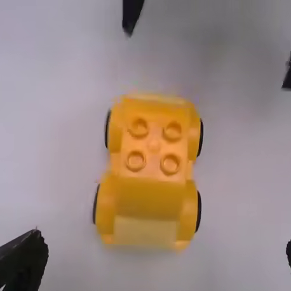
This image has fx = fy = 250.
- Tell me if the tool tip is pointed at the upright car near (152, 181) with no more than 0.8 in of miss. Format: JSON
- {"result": true}
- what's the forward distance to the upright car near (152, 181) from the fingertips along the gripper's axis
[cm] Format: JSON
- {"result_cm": 3.3}
